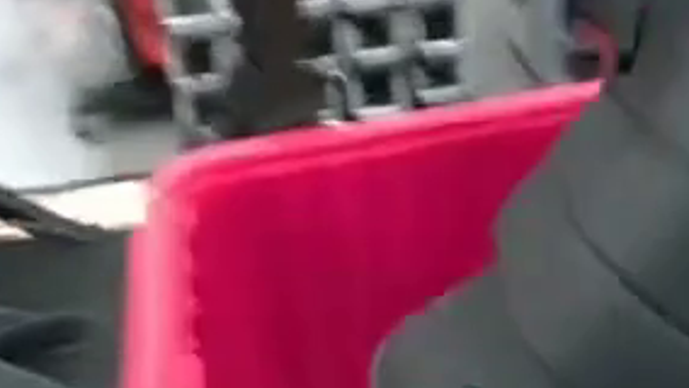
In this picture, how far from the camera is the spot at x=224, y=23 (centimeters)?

The spot at x=224, y=23 sits about 231.7 centimeters away.

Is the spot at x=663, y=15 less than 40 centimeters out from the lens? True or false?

True.

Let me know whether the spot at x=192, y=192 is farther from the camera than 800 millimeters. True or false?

False.

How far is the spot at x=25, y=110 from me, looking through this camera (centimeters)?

It's about 305.0 centimeters away.

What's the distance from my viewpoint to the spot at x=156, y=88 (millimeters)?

Roughly 2825 millimeters from the viewpoint.

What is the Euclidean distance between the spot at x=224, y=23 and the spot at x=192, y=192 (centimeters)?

197.1 centimeters or so.

